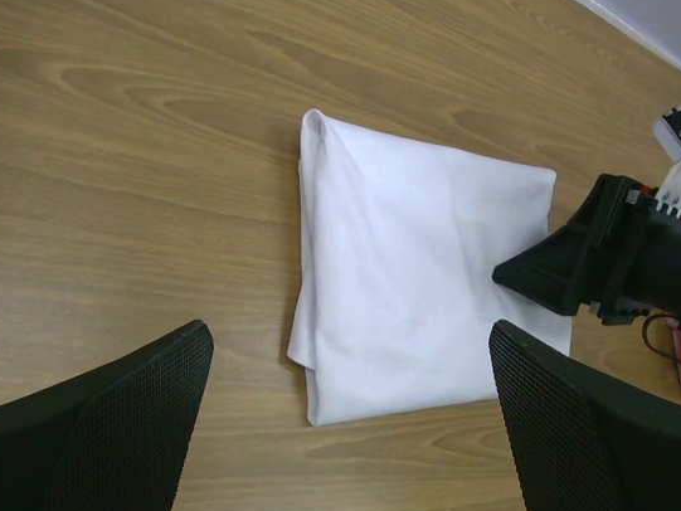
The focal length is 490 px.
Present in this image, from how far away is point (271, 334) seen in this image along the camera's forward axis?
31.3cm

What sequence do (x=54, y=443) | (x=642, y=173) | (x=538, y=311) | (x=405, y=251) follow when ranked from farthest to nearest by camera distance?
(x=642, y=173) → (x=538, y=311) → (x=405, y=251) → (x=54, y=443)

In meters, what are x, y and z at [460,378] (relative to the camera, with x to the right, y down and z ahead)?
(0.087, 0.089, 0.349)

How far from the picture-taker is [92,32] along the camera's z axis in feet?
1.016

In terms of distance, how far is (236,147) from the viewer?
33.4 centimetres

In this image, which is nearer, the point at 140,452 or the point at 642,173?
the point at 140,452

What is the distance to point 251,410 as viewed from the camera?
0.967ft

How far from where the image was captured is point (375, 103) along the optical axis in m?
0.403

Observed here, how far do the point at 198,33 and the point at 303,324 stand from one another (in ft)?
0.688

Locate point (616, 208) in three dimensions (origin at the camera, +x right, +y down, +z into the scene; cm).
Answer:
(17.9, -3.1, 31.0)

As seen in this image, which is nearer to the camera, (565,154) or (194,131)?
(194,131)

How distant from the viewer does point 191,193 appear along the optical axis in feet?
1.025

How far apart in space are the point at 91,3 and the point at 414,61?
0.252m

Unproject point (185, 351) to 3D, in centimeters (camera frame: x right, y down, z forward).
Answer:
(-4.1, 2.5, 13.1)

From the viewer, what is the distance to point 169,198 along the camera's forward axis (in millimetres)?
305

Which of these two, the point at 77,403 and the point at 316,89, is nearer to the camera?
the point at 77,403

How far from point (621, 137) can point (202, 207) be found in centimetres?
51.3

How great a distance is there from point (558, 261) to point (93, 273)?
302 millimetres

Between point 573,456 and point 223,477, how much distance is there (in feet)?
0.780

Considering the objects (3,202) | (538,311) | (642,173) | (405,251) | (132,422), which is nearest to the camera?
(132,422)

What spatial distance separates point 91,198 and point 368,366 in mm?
191

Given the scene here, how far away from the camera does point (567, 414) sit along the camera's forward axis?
0.089m

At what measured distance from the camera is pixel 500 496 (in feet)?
1.193
